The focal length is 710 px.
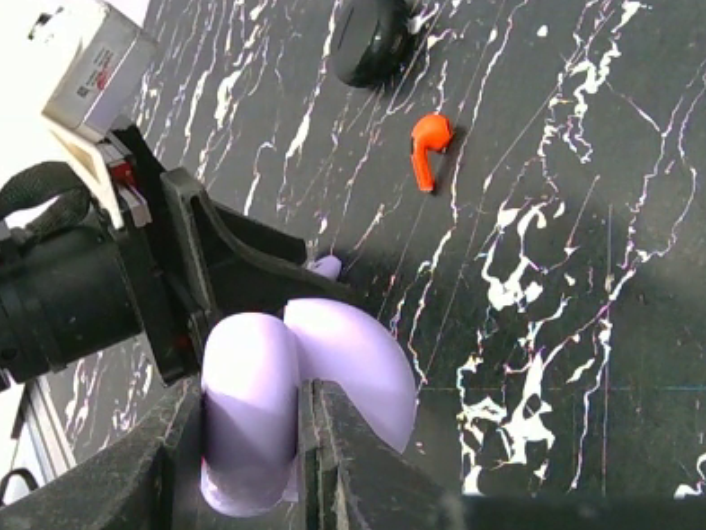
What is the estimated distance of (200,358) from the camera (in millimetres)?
286

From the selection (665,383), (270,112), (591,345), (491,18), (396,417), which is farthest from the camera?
(270,112)

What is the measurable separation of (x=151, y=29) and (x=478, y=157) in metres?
0.50

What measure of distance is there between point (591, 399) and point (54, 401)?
0.64 meters

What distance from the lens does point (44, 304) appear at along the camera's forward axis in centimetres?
25.6

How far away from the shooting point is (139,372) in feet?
1.79

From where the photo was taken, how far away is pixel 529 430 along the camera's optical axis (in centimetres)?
25.1

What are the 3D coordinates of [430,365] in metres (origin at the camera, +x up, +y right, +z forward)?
(-0.042, 0.032, 0.296)

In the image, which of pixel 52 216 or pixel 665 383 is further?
pixel 52 216

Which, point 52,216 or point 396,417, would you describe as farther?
point 52,216

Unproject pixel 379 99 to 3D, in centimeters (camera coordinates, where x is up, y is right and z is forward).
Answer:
(8.2, 1.3, 36.3)

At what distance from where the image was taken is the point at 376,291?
0.33 metres

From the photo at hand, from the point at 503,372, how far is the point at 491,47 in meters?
0.14

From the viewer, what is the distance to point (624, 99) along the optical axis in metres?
0.25

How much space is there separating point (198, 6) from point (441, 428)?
45.5cm

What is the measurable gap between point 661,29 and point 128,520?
0.783 feet

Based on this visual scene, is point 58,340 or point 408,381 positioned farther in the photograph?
point 58,340

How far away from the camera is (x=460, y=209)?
30.1 cm

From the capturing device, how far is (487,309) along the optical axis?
27.9 centimetres

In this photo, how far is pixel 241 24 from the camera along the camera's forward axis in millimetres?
520

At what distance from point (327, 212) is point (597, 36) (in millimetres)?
160

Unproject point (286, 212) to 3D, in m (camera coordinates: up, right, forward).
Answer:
(0.030, -0.039, 0.413)

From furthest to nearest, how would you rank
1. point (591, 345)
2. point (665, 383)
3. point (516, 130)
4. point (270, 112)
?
point (270, 112) → point (516, 130) → point (591, 345) → point (665, 383)
